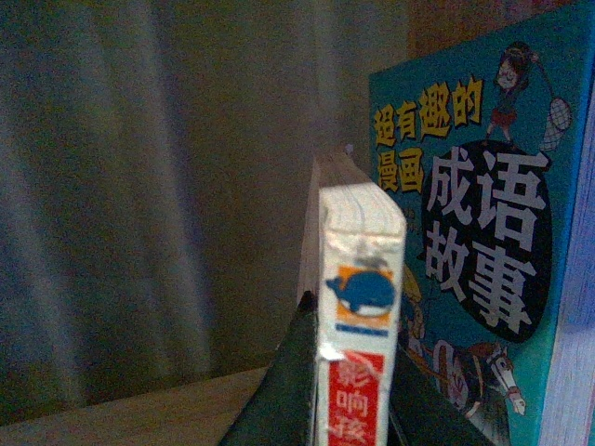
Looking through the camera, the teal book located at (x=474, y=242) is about 18.4 centimeters away.
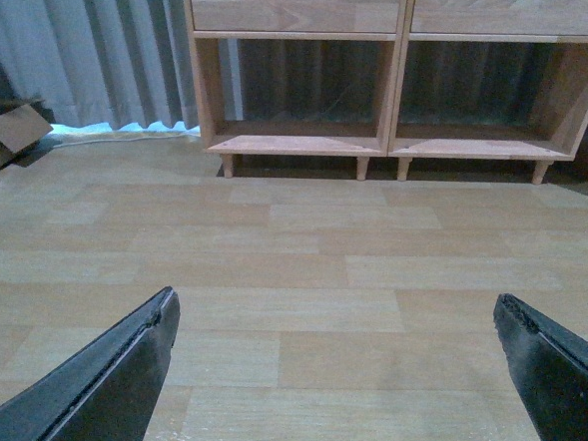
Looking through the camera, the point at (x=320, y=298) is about 84.3 centimeters away.
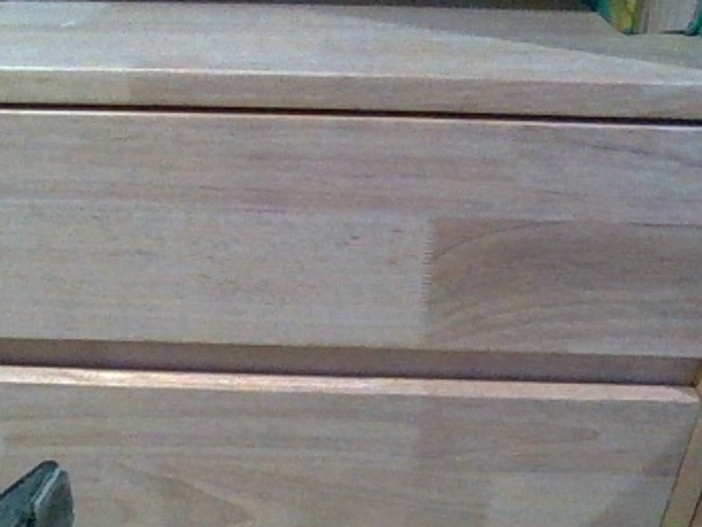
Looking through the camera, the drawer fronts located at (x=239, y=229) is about 41.4 centimeters away.
